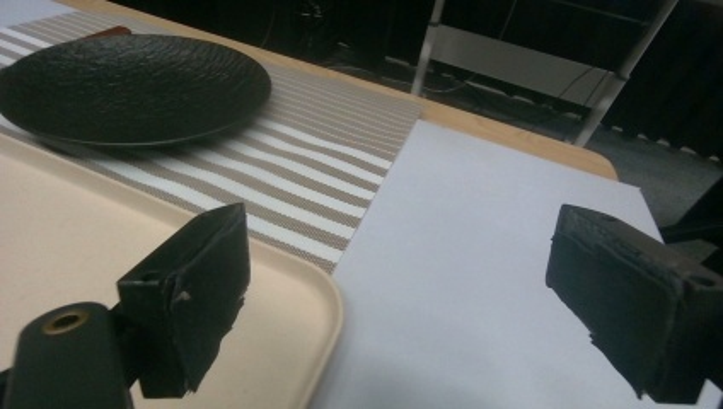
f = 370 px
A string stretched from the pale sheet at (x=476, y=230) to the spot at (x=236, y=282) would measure 226 millimetres.
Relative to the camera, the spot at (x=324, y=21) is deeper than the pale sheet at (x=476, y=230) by 1579 millimetres.
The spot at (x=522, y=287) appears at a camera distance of 243 millimetres.
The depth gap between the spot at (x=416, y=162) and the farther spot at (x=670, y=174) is 1351 millimetres.
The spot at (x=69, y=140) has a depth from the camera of 246 millimetres.
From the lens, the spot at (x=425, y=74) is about 1658 millimetres away.
